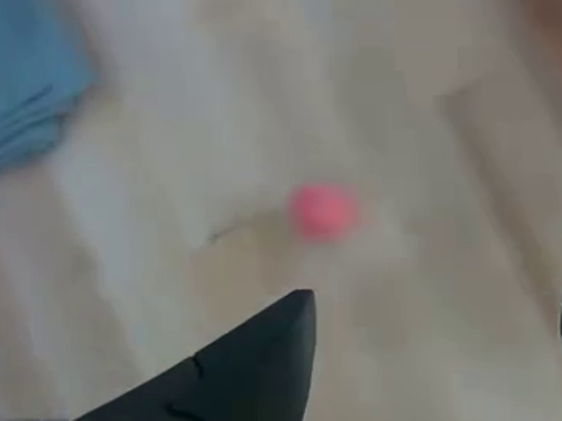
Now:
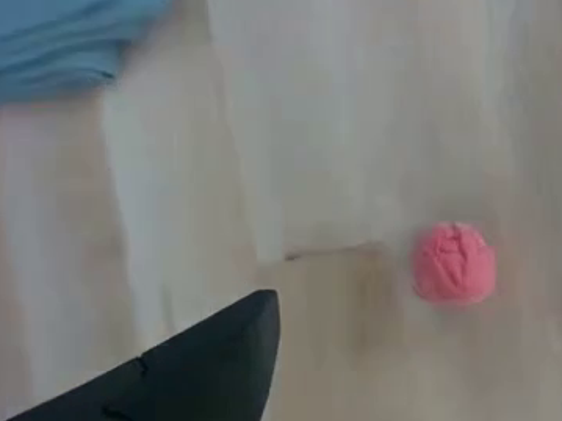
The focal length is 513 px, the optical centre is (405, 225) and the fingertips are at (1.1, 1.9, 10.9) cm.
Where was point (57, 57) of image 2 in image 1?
[15, 136]
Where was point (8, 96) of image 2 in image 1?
out of view
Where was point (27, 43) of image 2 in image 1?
out of view
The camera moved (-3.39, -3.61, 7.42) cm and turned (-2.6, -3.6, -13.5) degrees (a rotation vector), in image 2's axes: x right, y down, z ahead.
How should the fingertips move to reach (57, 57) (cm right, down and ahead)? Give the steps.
Match in image 1: (15, 136)
Lens distortion: small
Without the rotation = (15, 136) rotated by (2.6, 3.6, 13.5) degrees = (92, 34)
Parallax in x = 92 − 57 = 35 px
Pixels from centre = 92 − 405 = -313 px
Depth = (focal length × move right − pixels from centre × move ahead) ÷ parallax = (513 × (-3.39) − (-313) × 7.42) ÷ 35 = (-1739.07 − (-2322.46)) ÷ 35 = 583.39 ÷ 35 = 16.7 cm
Right of the camera ≈ -11.6 cm
Down from the camera ≈ -5.5 cm
Offset = (right, down, depth) − fingertips = (-11.6, -5.5, 16.7) − (1.1, 1.9, 10.9) = (-12.7, -7.4, 5.8) cm
Between the fingers? no
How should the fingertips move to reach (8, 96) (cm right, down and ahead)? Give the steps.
Match in image 1: out of view, so can't triangulate
Estimated depth ≈ 18.2 cm
Right of the camera ≈ -14.3 cm
Down from the camera ≈ -4.7 cm
Offset = (right, down, depth) − fingertips = (-14.3, -4.7, 18.2) − (1.1, 1.9, 10.9) = (-15.4, -6.6, 7.3) cm
Between the fingers? no
